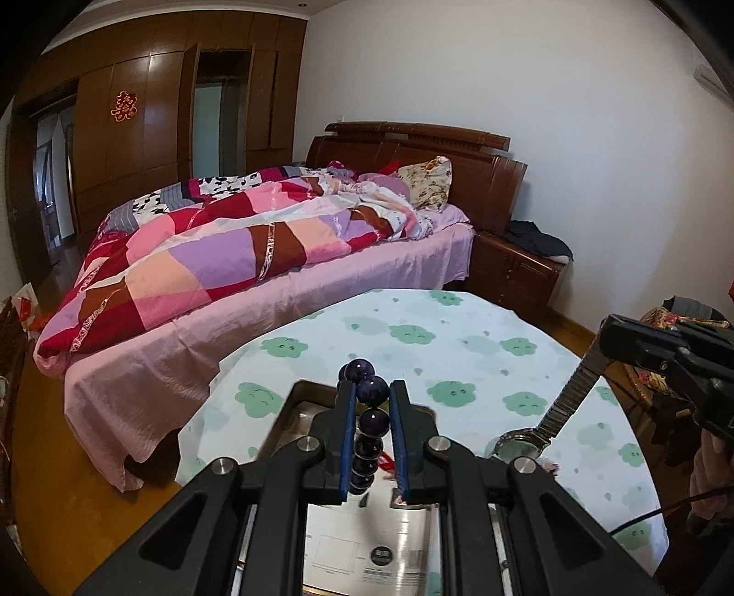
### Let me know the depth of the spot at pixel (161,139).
182.4cm

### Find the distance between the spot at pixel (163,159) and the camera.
195.8cm

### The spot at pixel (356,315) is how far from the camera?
45.8cm

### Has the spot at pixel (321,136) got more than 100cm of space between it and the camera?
Yes

